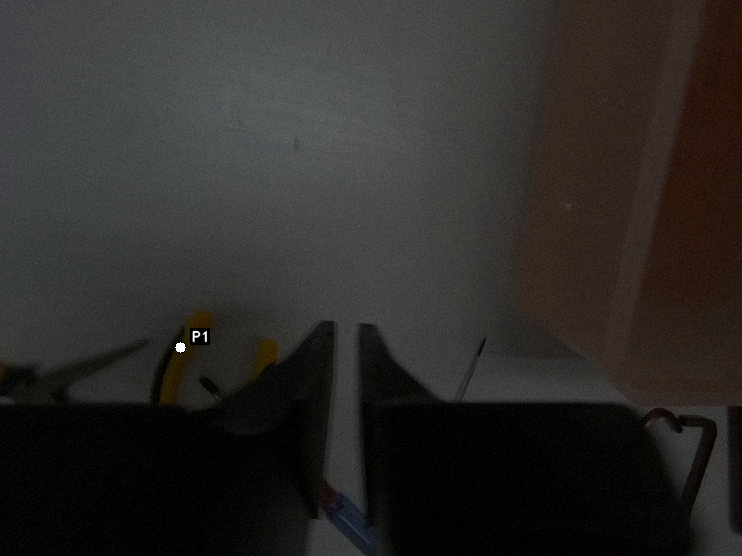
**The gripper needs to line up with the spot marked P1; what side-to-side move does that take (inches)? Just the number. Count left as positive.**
3.6

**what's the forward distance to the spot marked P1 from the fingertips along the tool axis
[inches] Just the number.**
1.6

